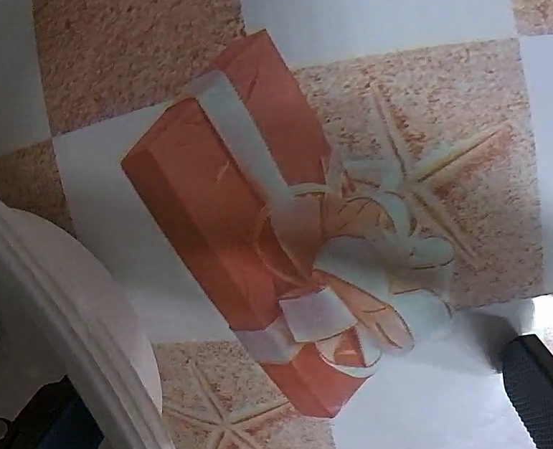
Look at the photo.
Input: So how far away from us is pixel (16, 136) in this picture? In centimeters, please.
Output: The distance between the lens and pixel (16, 136) is 11.0 cm.
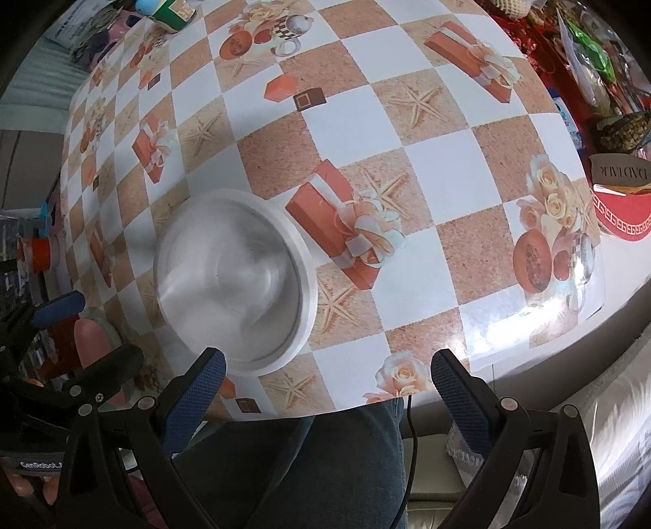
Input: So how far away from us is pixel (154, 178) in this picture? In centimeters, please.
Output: The distance between the lens and pixel (154, 178) is 22.5 cm.
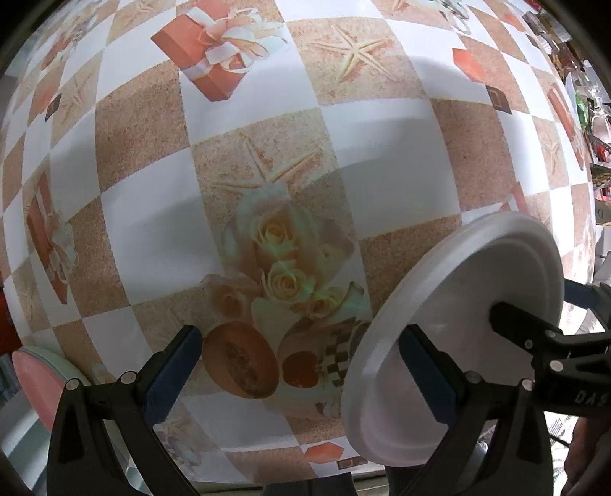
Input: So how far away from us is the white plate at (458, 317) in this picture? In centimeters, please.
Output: The distance between the lens and the white plate at (458, 317) is 11.9 cm.
